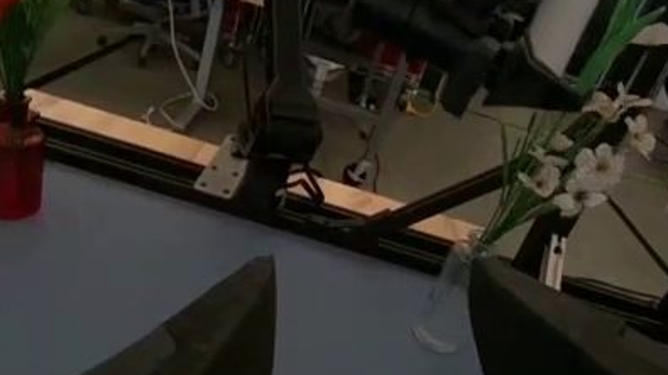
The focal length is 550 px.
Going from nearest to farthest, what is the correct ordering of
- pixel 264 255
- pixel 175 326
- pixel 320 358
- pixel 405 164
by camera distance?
pixel 175 326 < pixel 320 358 < pixel 264 255 < pixel 405 164

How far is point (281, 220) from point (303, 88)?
0.555 ft

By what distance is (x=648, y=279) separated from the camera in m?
2.846

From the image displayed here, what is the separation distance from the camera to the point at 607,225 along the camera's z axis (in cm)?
335.8

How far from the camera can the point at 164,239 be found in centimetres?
61.3

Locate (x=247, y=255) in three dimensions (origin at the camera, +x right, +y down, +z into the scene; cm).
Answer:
(-10.0, 8.0, 63.5)

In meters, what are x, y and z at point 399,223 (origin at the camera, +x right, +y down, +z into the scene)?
(0.084, 0.047, 0.704)

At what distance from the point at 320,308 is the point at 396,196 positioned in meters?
2.317

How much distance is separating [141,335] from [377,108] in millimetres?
3211

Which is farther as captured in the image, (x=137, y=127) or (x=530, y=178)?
(x=137, y=127)

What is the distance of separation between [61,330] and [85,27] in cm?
385.7

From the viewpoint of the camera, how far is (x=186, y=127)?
112.81 inches

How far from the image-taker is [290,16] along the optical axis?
0.677 metres

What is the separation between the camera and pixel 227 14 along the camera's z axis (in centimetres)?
309.5

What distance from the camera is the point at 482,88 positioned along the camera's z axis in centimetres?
44.4

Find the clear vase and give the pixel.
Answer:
(443, 298)

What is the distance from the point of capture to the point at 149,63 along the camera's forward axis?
11.709 feet

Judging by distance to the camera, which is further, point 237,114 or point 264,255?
point 237,114
